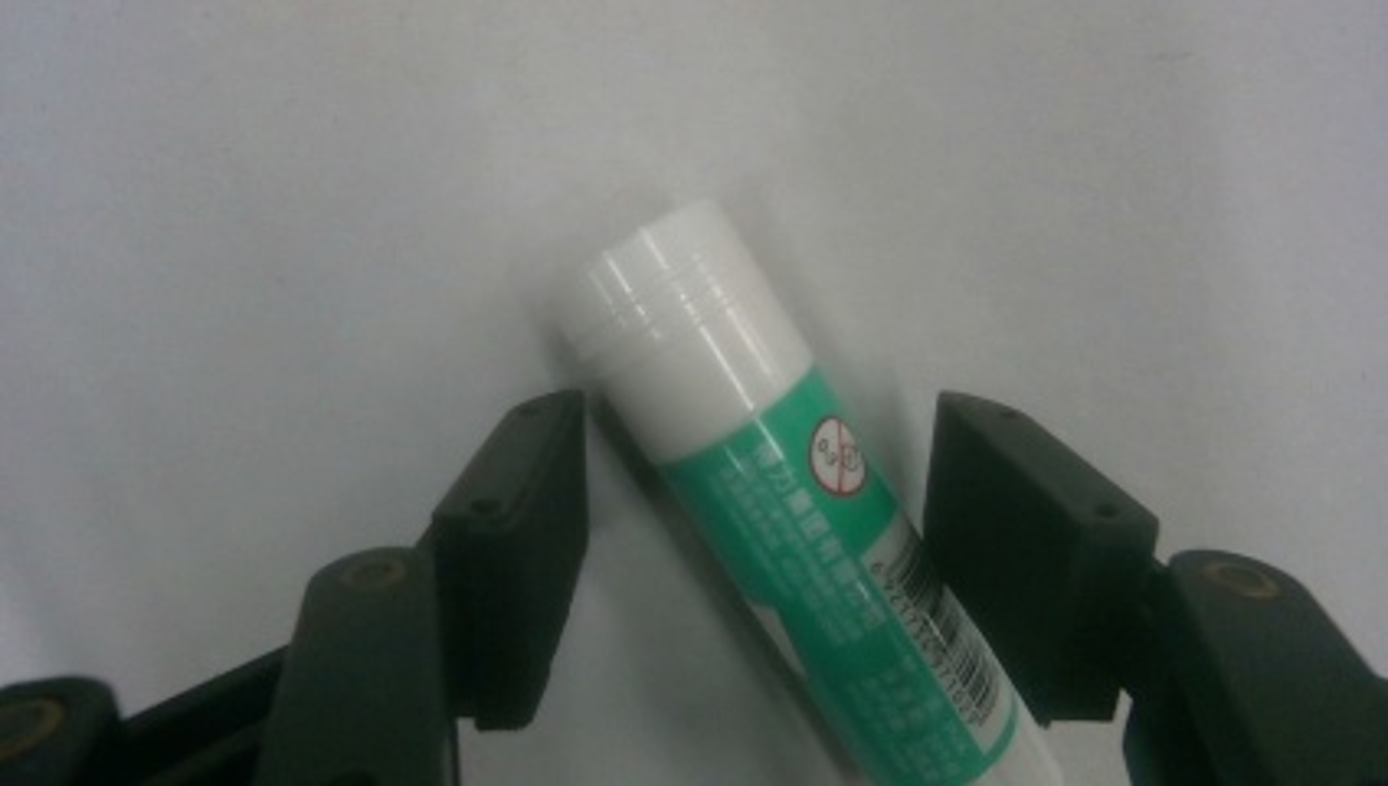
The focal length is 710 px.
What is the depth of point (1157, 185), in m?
0.12
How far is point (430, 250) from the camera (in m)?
0.10
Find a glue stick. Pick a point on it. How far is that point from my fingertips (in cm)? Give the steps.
Where the fingertips would meet: at (749, 434), depth ≈ 11.2 cm
Glue stick: at (692, 352), depth ≈ 8.3 cm
Forward = object depth − fingertip depth = 8.3 − 11.2 = -2.9 cm
Right of the fingertips ≈ -0.9 cm
Down from the fingertips ≈ -1.1 cm
Distance = √(forward² + right² + down²) = √((-2.9)² + (-0.9)² + (-1.1)²) = 3.2 cm
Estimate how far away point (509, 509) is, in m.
0.07
